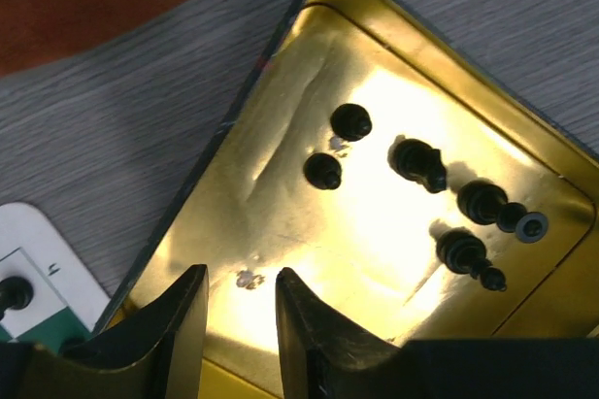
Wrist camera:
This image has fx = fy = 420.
Q1. Estimate the black pawn seen at (459, 249)'s real width, not how big it looks in the image. I need it in inches.
A1. 0.6

